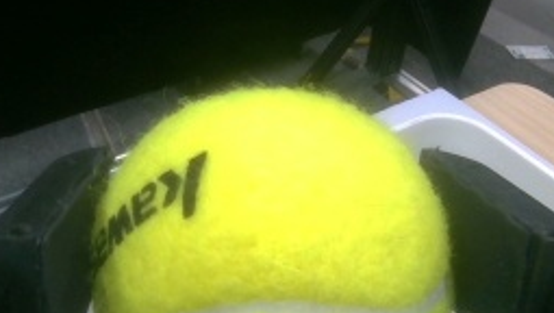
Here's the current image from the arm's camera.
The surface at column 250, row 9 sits 1.23m from the camera.
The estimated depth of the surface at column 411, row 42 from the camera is 1.46m.
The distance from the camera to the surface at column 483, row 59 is 1.71m.
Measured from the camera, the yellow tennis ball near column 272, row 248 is 0.05m away.
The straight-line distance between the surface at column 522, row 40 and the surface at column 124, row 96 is 1.44m.
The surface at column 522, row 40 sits 1.81m from the camera.
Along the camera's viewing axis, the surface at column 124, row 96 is 1.21m out.
